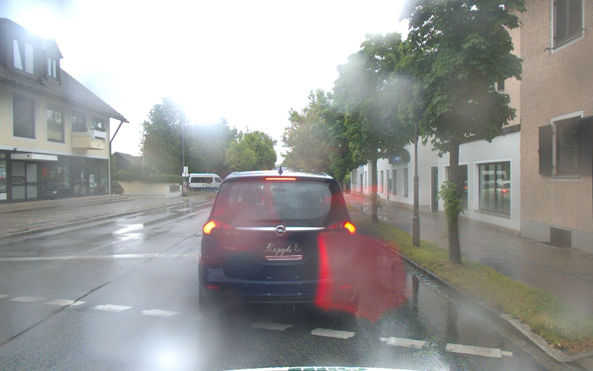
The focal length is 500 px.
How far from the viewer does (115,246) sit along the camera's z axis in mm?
12354

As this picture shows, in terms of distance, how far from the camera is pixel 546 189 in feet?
40.1

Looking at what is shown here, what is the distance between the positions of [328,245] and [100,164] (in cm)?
3580

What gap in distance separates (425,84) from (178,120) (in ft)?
172

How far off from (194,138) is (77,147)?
1012 inches

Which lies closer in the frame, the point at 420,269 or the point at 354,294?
the point at 354,294

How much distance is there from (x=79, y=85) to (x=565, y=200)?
37906 millimetres

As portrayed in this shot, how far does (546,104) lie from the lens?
1218 cm

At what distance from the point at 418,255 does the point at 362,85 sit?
771 centimetres

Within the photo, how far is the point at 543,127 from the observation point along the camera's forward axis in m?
12.2

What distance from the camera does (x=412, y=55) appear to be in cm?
864

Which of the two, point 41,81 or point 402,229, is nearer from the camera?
point 402,229

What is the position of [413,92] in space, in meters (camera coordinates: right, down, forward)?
(2.11, -1.61, 9.36)

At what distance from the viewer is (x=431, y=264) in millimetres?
8736

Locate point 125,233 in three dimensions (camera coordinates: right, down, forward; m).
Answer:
(-5.46, 1.51, 15.45)

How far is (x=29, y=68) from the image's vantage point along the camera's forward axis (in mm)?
28379

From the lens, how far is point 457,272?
25.4 feet

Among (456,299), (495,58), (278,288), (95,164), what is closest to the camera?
(278,288)

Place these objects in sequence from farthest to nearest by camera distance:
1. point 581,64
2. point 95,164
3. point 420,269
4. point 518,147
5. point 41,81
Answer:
point 95,164 > point 41,81 > point 518,147 > point 581,64 > point 420,269

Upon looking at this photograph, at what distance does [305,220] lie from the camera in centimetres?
500

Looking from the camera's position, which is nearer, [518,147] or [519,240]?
[519,240]

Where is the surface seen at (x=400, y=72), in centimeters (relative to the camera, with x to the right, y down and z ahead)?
(179, -189, 905)

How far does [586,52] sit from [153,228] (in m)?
13.7
